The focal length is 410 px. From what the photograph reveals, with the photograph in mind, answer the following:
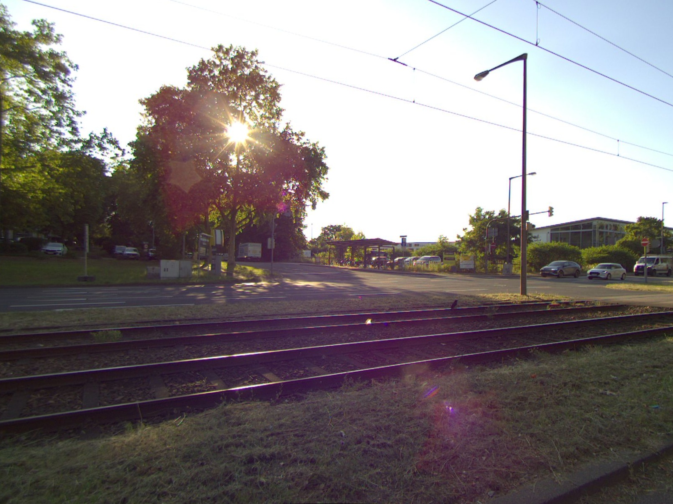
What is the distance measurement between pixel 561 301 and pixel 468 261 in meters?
29.3

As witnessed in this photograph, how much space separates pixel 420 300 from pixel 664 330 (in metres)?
6.23

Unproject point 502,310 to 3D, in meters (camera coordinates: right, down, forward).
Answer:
(4.70, 1.59, 11.81)

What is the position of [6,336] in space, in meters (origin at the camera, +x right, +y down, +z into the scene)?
(-5.85, 1.44, 7.27)

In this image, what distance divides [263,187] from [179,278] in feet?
42.0

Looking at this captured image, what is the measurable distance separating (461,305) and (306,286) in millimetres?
9993

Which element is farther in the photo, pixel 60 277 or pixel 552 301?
pixel 60 277

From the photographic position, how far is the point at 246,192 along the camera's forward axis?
138ft

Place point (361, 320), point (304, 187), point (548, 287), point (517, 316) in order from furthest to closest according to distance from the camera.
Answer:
point (304, 187) > point (548, 287) > point (517, 316) > point (361, 320)

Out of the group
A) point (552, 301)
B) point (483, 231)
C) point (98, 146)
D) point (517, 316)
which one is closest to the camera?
point (517, 316)

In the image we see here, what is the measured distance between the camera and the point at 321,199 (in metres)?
48.9

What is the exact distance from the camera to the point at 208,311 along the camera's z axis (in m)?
10.2

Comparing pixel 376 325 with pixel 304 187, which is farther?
pixel 304 187

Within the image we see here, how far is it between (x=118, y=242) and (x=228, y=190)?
3286 centimetres

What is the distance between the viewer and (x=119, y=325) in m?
8.69

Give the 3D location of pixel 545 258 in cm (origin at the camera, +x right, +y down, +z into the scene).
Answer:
(2520, 75, 5019)

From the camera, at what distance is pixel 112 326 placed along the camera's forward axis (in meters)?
7.40

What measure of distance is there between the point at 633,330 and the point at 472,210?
41.9 metres

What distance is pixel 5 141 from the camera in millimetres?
22454

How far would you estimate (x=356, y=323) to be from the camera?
365 inches

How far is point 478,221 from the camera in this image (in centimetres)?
4882

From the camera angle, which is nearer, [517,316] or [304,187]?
[517,316]

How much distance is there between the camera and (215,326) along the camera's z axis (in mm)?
9100
